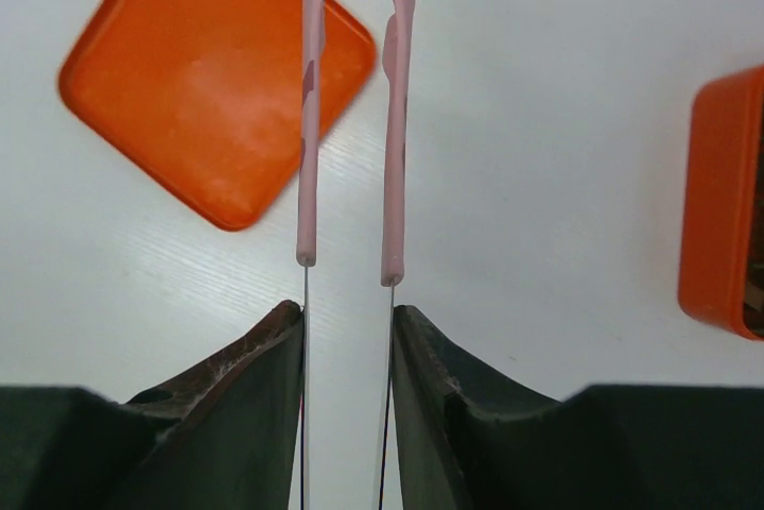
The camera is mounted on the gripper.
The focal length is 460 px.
With respect to the gripper tips, the lateral displacement of the orange lid @ (178, 79) is 13.2cm to the left.
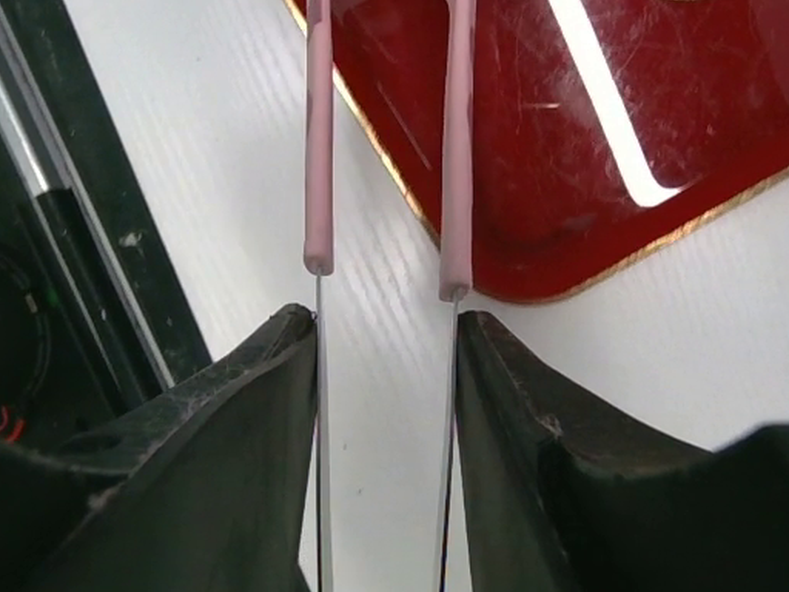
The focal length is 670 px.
With respect to the gripper tips, the lateral displacement of the glossy dark red tray @ (721, 20) is 10.1cm to the right.
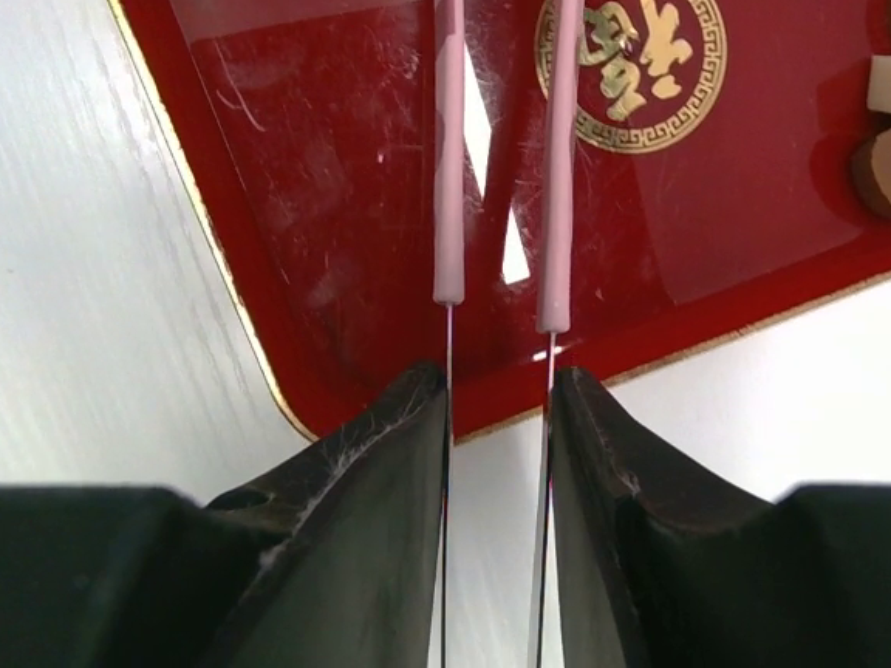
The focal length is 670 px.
With respect to the gripper tips, the lateral displacement of the red tray @ (276, 19) is 5.7cm to the left.
